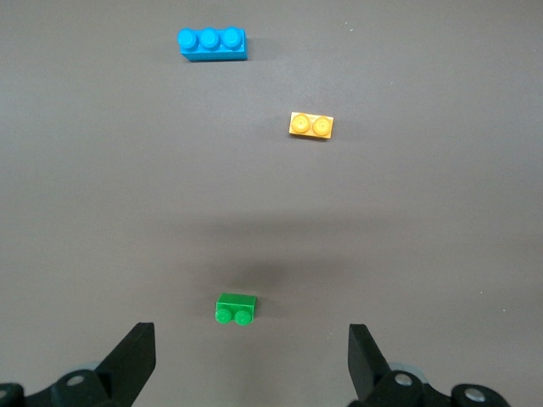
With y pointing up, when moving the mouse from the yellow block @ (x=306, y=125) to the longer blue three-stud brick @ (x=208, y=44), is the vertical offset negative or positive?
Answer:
positive
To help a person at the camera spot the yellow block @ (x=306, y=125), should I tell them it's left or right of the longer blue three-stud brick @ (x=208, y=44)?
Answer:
right
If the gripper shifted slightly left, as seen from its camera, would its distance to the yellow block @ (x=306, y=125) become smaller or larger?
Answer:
larger
